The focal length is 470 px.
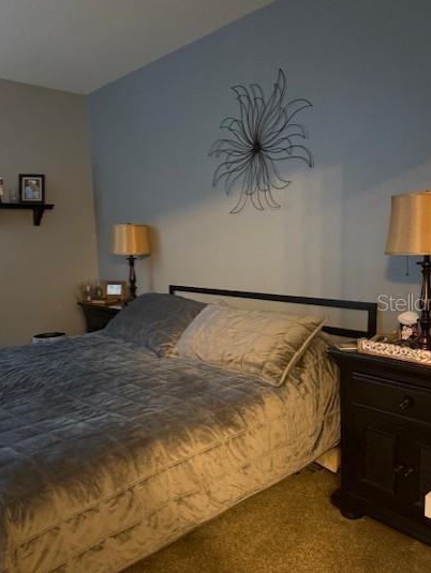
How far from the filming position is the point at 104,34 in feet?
9.93

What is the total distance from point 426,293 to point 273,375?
28.7 inches

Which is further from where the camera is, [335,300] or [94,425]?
[335,300]

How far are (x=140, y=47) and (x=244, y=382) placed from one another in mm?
2440

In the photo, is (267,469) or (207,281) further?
(207,281)

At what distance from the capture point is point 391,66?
2.21 metres

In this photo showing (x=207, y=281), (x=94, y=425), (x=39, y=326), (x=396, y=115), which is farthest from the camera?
(x=39, y=326)

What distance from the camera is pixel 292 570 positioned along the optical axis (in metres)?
1.74

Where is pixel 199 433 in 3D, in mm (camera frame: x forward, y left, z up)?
(1715, 57, -541)

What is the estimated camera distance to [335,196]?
2483mm

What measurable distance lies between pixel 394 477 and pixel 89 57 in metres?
3.25

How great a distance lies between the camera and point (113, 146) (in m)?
4.05

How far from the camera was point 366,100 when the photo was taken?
232 cm

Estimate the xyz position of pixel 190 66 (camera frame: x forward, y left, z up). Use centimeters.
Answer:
(325, 17, 149)

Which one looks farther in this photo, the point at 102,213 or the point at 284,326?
the point at 102,213

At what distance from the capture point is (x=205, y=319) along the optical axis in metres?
2.64

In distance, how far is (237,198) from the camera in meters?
3.00

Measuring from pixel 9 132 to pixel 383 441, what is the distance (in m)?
3.57

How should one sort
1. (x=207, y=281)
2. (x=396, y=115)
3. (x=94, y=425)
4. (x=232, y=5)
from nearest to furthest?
(x=94, y=425) → (x=396, y=115) → (x=232, y=5) → (x=207, y=281)

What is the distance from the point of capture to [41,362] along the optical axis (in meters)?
2.53

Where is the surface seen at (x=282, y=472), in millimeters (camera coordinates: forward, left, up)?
(2004, -290, -807)

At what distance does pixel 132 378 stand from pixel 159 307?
0.83m

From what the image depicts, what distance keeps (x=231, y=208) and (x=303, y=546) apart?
1.98 m
